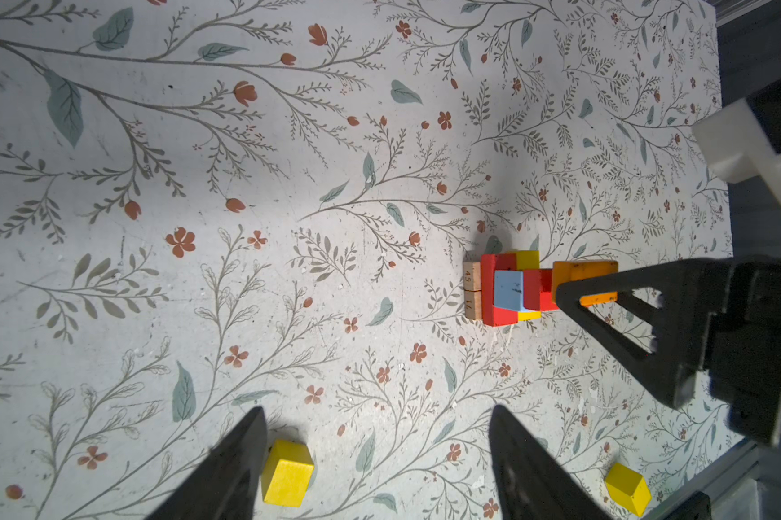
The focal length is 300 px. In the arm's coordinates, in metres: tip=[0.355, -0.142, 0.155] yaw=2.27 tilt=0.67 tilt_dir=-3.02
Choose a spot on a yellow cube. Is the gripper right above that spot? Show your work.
Yellow cube: at (288, 470)
Spot straight below the gripper: (298, 340)
Offset right in the image ≈ -0.008 m
Offset up in the image ≈ -0.072 m
Image right, in the arm's axes = (cos(yaw), sin(yaw)) = (cos(2.27), sin(2.27)) = (-0.644, 0.765)
Image up, in the arm's axes = (-sin(yaw), cos(yaw)) = (-0.765, -0.644)
Move = offset right · image right + offset up · image up = -0.008 · (-0.644, 0.765) + (-0.072) · (-0.765, -0.644) = (0.060, 0.040) m
New position = tip + move = (0.355, -0.142) + (0.060, 0.040) = (0.415, -0.102) m
Length of the move = √(0.060² + 0.040²) = 0.072 m
Lined up (within 0.02 m)? 0.072 ≥ 0.02, so no
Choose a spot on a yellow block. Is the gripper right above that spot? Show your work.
Yellow block: at (626, 483)
Spot straight below the gripper: (298, 340)
Offset right in the image ≈ 0.376 m
Offset up in the image ≈ -0.180 m
Image right, in the arm's axes = (cos(yaw), sin(yaw)) = (cos(2.27), sin(2.27)) = (-0.644, 0.765)
Image up, in the arm's axes = (-sin(yaw), cos(yaw)) = (-0.765, -0.644)
Move = offset right · image right + offset up · image up = 0.376 · (-0.644, 0.765) + (-0.180) · (-0.765, -0.644) = (-0.104, 0.404) m
New position = tip + move = (0.355, -0.142) + (-0.104, 0.404) = (0.251, 0.262) m
Length of the move = √((-0.104)² + 0.404²) = 0.417 m
Lined up (within 0.02 m)? 0.417 ≥ 0.02, so no
